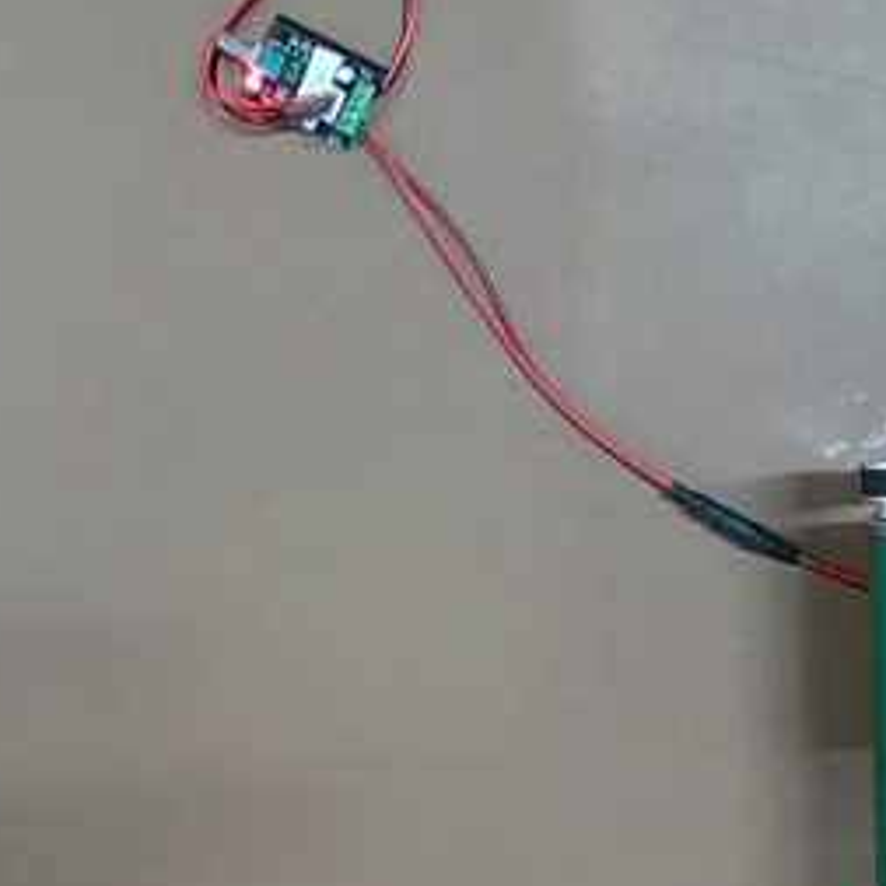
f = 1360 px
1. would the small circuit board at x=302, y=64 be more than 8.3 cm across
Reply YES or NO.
NO
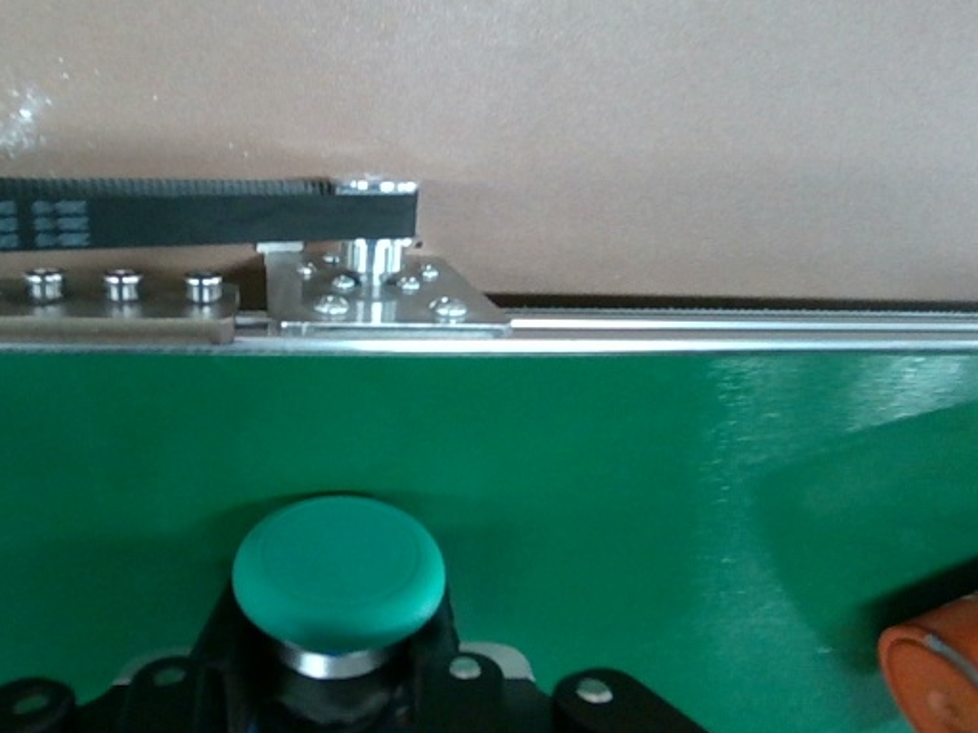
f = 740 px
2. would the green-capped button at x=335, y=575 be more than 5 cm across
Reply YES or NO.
NO
